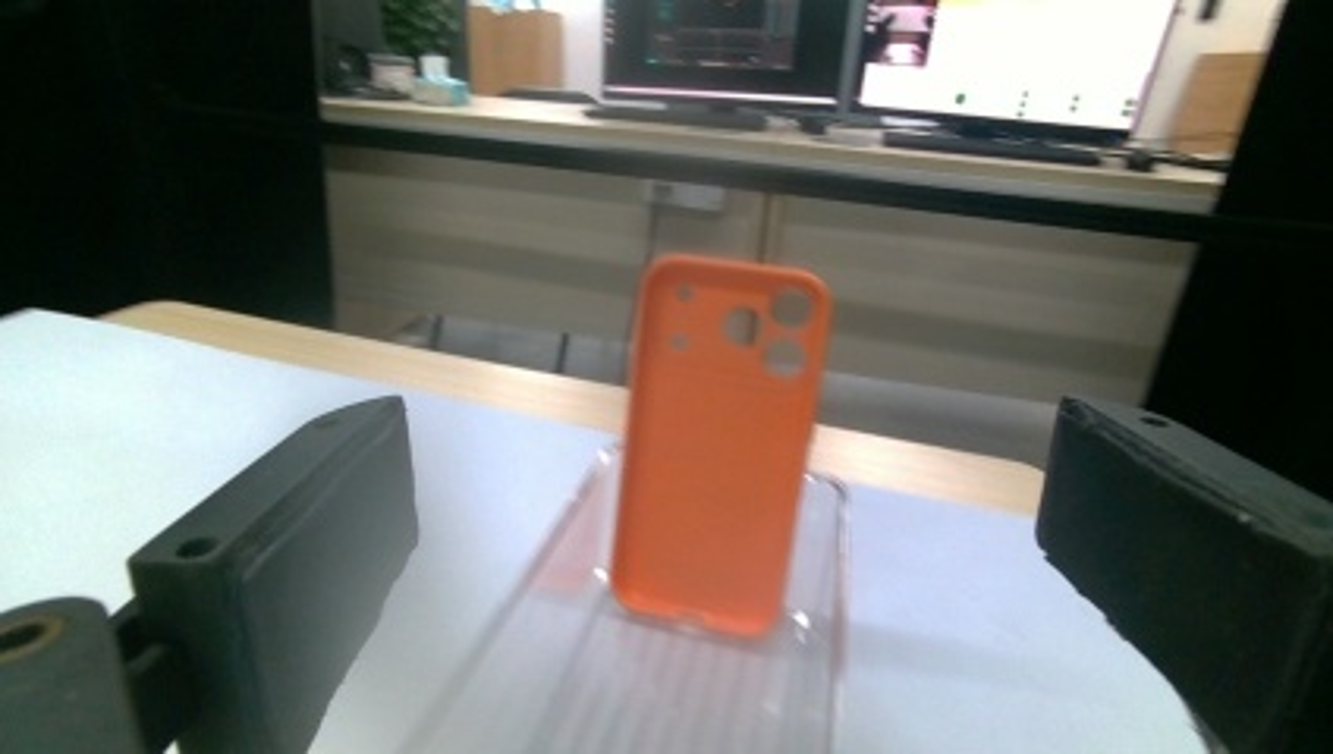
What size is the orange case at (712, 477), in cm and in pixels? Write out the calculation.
Actual size ≈ 15.3 cm
Opposite edges: (695, 619), (740, 263)
Apparent size = √((740 − 695)² + (619 − 263)²) = 359 px
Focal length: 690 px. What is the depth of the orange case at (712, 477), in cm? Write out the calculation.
Distance = focal length × actual size / apparent size = 690 × 15.3 / 359 = 29.4 cm
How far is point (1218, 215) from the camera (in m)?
0.930
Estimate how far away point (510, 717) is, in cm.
24.9
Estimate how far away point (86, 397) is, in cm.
43.8
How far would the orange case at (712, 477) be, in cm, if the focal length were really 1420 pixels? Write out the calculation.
Distance = focal length × actual size / apparent size = 1420 × 15.3 / 359 = 60.5 cm
